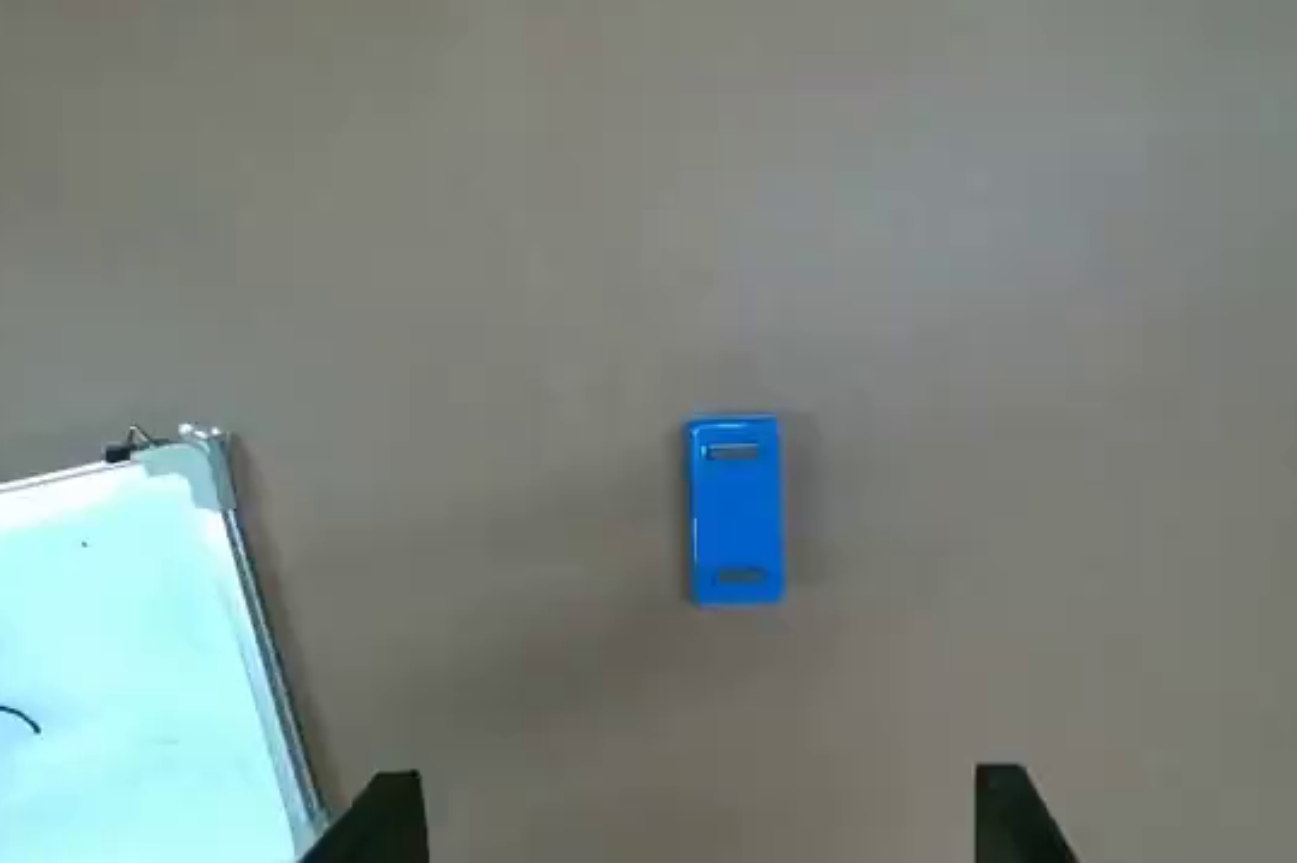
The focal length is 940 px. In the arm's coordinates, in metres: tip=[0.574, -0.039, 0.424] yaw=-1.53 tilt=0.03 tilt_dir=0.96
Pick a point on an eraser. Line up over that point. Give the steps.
Eraser: pixel (736, 507)
Spot straight below the gripper: (765, 476)
Offset right in the picture ~ -0.017 m
Offset up in the picture ~ -0.018 m
Picture right, in the arm's axes = (cos(yaw), sin(yaw)) = (cos(-1.53), sin(-1.53)) = (0.041, -0.999)
Picture up, in the arm's axes = (-sin(yaw), cos(yaw)) = (0.999, 0.041)
Move = offset right * picture right + offset up * picture up = -0.017 * (0.041, -0.999) + (-0.018) * (0.999, 0.041) = (-0.019, 0.016) m
Target = tip + move = (0.574, -0.039) + (-0.019, 0.016) = (0.555, -0.023) m
Length of the move = sqrt((-0.019)**2 + 0.016**2) = 0.025 m
Lined up already (within 0.02 m)? 0.025 >= 0.02, so no
